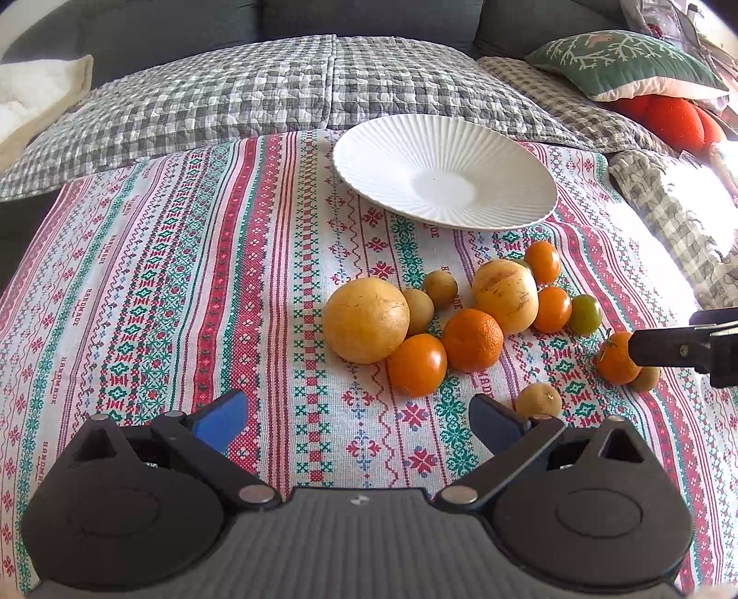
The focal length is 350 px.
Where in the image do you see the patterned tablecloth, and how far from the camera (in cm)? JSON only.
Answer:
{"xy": [183, 284], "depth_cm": 23.9}

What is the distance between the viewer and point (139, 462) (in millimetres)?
62

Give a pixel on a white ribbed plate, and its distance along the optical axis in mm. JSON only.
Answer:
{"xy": [443, 151], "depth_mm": 333}

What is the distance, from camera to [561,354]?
0.212 meters

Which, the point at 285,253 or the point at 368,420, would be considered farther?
the point at 285,253

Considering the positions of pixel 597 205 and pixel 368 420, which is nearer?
pixel 368 420

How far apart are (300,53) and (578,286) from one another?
24.11 inches

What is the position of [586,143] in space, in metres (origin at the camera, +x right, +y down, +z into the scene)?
(0.330, -0.250, 0.370)

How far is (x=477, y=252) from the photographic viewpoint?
26.6 cm

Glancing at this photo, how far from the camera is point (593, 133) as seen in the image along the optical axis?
0.372 meters

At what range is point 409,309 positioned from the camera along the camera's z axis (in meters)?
0.213

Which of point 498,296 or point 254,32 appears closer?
point 498,296

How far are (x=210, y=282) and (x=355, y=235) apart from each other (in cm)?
12.1

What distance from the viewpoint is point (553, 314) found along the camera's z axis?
211mm

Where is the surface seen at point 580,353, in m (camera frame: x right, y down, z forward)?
(0.160, 0.028, 0.211)

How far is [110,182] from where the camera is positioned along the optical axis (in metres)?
0.345

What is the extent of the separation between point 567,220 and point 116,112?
0.635 m

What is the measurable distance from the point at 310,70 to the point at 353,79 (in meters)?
0.063

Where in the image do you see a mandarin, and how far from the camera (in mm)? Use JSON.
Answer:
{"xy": [473, 340], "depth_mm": 188}

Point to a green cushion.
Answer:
(622, 62)

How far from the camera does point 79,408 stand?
17.6 centimetres
